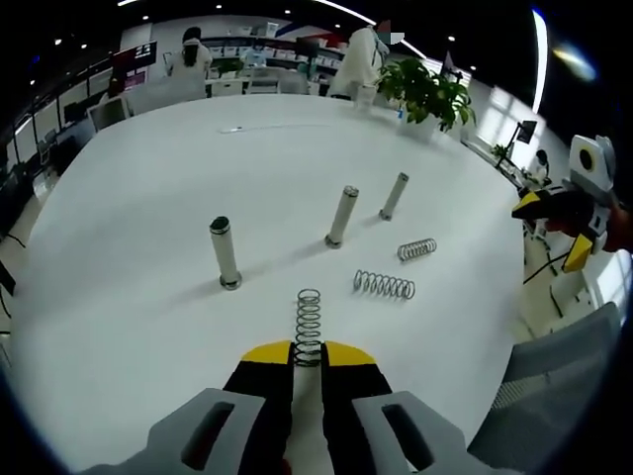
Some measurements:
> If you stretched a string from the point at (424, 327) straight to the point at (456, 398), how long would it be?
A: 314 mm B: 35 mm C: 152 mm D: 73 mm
D
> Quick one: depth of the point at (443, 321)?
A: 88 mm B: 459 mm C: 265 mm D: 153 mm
D
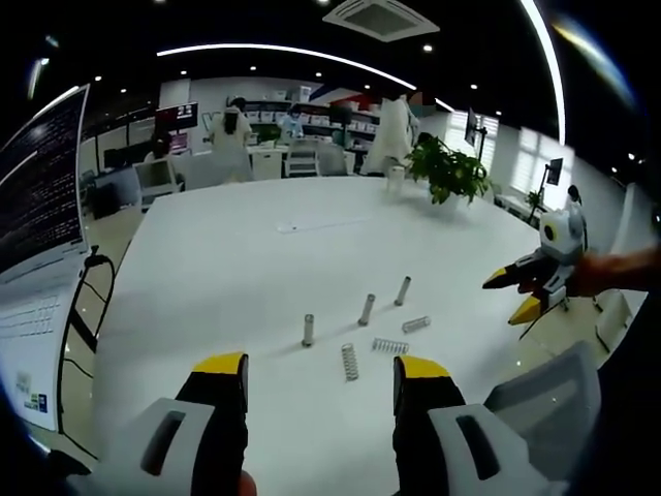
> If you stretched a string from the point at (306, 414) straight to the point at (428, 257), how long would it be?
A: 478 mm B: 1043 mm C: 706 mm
A
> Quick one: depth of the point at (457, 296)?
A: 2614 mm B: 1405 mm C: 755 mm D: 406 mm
D
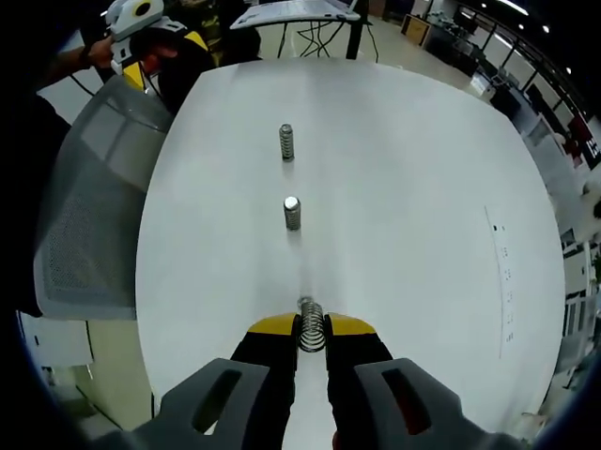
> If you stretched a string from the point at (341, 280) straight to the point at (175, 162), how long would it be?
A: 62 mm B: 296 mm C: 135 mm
B
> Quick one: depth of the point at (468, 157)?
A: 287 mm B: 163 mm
A
